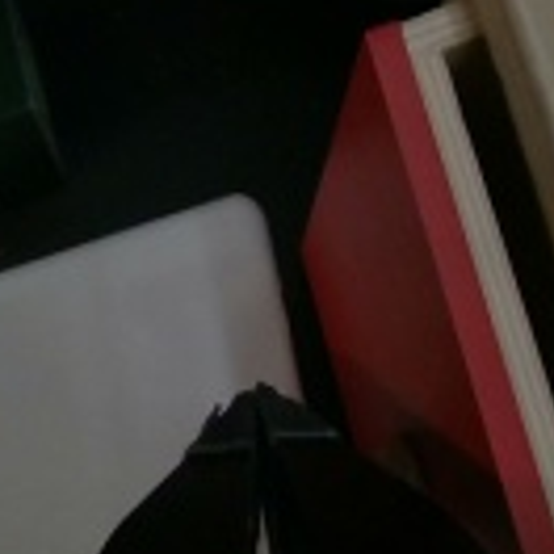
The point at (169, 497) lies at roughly 95 millimeters from the camera.
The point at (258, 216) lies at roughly 217 millimeters from the camera.
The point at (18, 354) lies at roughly 199 millimeters from the camera.
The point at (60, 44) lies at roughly 222 millimeters from the camera.
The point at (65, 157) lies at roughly 214 millimeters from the camera.
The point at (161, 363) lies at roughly 204 millimeters from the camera.
